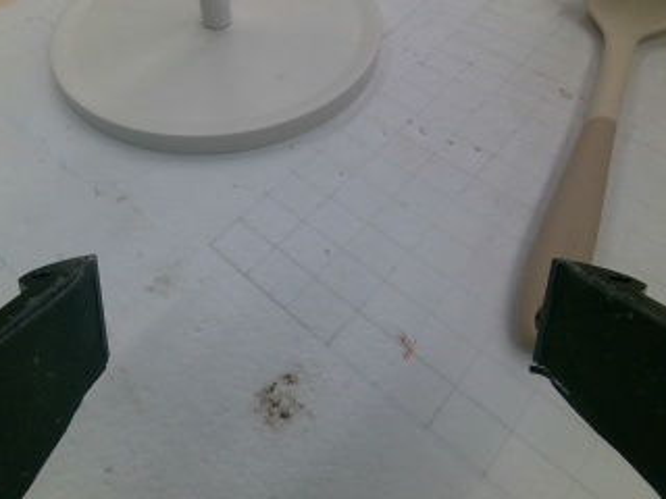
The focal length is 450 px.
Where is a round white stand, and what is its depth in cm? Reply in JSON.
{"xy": [192, 88], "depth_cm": 26.0}
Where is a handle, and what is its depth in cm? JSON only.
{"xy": [571, 223], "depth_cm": 19.9}
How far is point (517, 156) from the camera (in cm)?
23.9
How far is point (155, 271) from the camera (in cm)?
21.0
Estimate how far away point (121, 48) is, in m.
0.28
